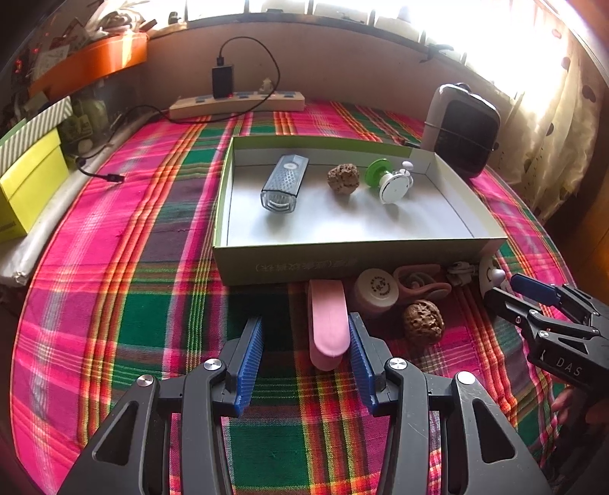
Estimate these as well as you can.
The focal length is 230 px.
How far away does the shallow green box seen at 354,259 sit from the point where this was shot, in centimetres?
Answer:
13.2 centimetres
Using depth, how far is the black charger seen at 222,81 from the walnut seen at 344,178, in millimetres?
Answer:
331 millimetres
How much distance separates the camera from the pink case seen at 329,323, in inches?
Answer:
4.3 inches
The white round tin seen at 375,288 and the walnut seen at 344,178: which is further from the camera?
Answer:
The walnut
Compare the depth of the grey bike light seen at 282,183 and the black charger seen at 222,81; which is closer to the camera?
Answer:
The grey bike light
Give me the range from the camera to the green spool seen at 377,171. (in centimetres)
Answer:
20.3 centimetres
